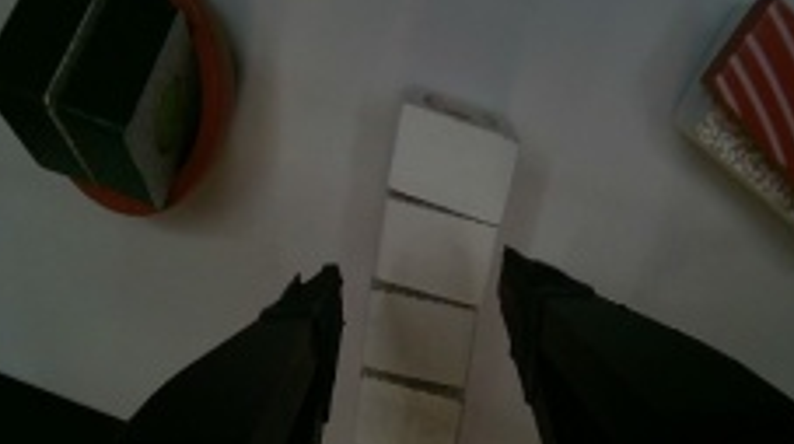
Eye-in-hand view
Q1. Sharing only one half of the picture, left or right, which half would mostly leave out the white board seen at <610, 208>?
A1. Left.

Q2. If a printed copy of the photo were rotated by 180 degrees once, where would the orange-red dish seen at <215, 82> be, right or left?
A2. Right.

